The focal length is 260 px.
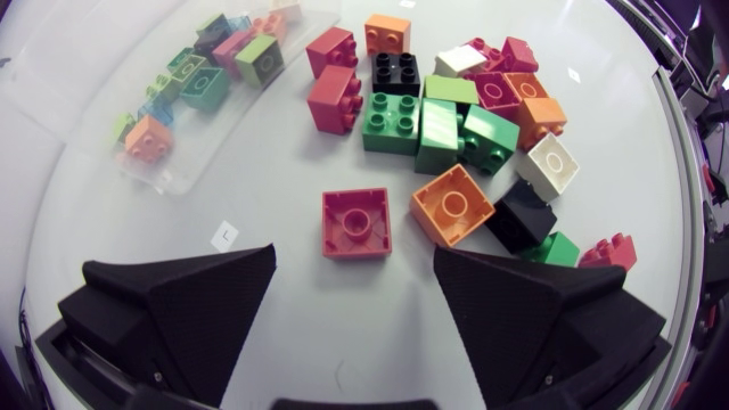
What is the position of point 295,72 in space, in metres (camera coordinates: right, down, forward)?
(-0.048, -0.093, 0.194)

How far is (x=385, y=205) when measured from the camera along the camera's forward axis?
0.121 metres

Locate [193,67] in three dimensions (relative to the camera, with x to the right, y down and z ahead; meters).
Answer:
(-0.090, -0.066, 0.114)

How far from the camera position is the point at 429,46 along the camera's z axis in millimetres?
194

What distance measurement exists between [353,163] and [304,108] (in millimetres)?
58

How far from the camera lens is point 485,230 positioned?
13.2 cm

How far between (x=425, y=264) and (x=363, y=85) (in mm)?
130

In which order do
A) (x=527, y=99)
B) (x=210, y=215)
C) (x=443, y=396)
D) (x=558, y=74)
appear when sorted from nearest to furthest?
(x=443, y=396), (x=527, y=99), (x=210, y=215), (x=558, y=74)

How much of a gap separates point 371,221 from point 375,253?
17mm

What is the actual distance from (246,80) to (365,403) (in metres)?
0.218

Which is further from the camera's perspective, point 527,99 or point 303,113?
point 303,113

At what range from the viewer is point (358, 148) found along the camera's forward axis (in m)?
0.160

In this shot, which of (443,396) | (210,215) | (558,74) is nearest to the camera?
(443,396)

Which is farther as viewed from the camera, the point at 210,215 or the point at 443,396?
the point at 210,215

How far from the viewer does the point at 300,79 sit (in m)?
0.190

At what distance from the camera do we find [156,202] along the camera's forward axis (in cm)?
16.2

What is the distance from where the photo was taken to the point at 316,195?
151mm

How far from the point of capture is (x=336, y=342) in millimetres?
118

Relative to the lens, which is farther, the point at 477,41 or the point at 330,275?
the point at 477,41

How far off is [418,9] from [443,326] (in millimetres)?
282

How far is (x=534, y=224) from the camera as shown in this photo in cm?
10.0

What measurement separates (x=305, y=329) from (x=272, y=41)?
191 mm

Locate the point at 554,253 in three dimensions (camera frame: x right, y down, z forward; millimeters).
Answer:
(96, 32, 94)
